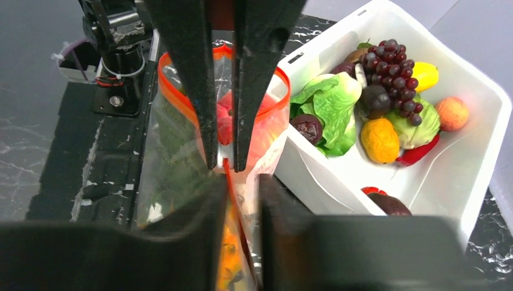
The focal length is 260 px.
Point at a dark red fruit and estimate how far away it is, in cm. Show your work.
Position in the image: (305, 122)
Endpoints: (298, 115), (321, 138)
Size in the image = √((321 - 298)² + (138 - 115)²) = 33 px
Actual size ≈ 4.7 cm
Depth = focal length × actual size / size in the image = 260 × 4.7 / 33 = 37.0 cm
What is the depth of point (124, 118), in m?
0.416
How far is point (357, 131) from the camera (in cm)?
52.4
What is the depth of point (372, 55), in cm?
49.6
